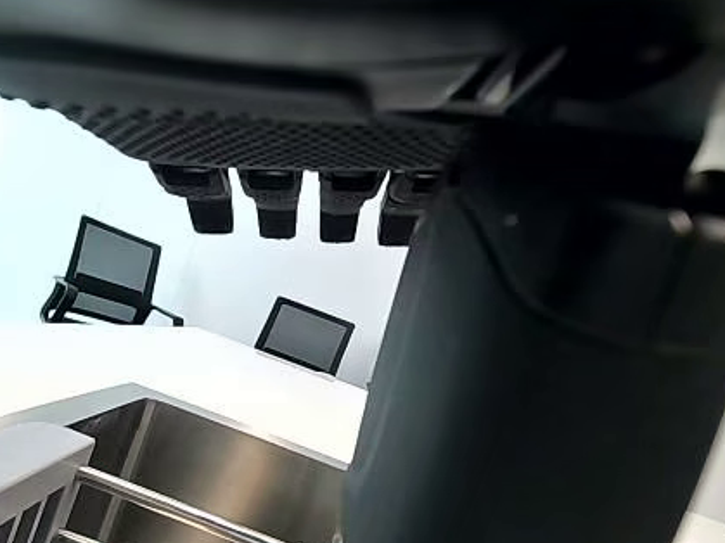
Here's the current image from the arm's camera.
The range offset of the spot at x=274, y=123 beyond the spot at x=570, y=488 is 24 millimeters.
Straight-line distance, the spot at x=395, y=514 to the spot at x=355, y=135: 44 millimeters.
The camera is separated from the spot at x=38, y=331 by 510 millimeters.
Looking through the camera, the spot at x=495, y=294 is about 45 millimeters away.
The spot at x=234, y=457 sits 353 millimeters from the camera.
